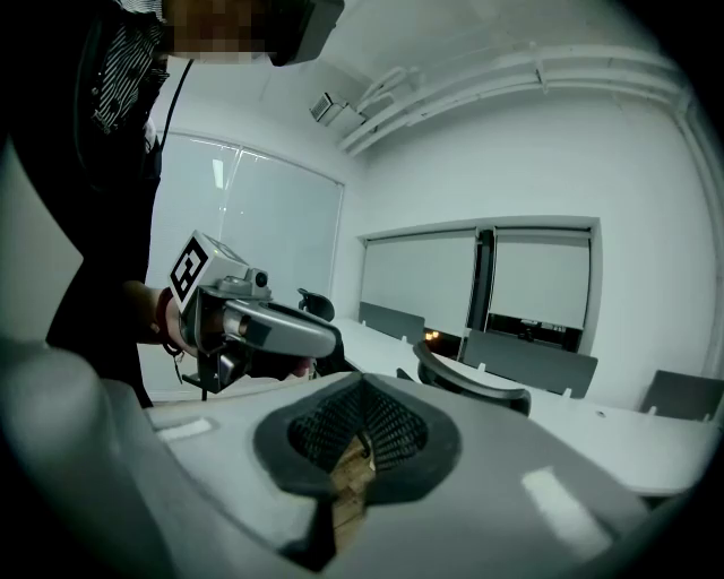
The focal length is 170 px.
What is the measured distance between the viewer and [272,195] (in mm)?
1414

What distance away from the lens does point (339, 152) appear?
1771mm

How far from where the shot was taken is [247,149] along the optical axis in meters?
1.162

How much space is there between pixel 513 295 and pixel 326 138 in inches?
97.68

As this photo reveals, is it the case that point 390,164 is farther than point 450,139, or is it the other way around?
point 390,164

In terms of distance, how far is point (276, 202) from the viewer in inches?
57.31

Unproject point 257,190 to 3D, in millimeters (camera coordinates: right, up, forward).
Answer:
(-993, 905, 1321)

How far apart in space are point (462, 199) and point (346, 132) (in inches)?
66.06

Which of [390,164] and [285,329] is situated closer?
[285,329]

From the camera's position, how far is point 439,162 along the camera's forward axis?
1288 millimetres

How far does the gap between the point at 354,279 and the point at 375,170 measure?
1.455 meters

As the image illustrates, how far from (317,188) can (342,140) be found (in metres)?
0.797

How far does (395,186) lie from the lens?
1685mm

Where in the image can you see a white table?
[617,437]

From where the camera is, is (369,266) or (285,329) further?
(369,266)

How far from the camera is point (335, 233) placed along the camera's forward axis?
6.299 ft

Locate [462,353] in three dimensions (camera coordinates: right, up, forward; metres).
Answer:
(0.816, -0.550, 1.240)

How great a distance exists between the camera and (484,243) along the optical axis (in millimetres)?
1189

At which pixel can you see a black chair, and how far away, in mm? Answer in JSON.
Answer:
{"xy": [476, 388], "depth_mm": 278}
